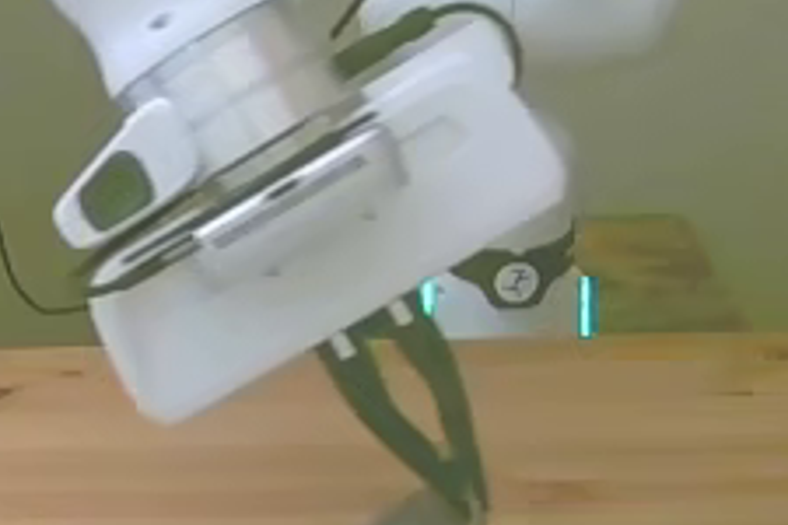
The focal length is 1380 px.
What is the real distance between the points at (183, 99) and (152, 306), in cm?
8.6
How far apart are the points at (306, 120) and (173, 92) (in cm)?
5.1
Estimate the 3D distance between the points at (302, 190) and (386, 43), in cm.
6.7
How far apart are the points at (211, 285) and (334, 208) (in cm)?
5.9
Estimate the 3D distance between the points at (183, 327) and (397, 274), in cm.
9.0
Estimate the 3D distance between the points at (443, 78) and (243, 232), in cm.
9.9
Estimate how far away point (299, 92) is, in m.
0.52
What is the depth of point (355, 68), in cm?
55.3
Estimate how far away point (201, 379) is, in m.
0.57
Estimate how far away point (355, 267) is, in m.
0.56
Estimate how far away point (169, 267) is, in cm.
55.9
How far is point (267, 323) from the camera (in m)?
0.56
